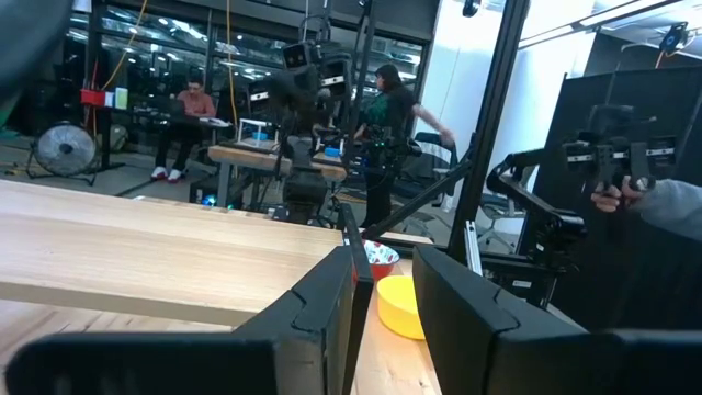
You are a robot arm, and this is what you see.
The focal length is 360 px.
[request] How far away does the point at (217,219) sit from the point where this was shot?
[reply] It's about 14.6 in away.
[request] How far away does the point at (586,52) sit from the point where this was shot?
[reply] It's about 130.8 in away.
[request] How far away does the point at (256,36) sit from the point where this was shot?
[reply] It's about 173.5 in away.
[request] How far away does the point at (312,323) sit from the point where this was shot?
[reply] It's about 2.4 in away.
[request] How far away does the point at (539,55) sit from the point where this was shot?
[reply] It's about 139.3 in away.
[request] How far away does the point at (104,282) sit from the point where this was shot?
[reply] It's about 8.6 in away.
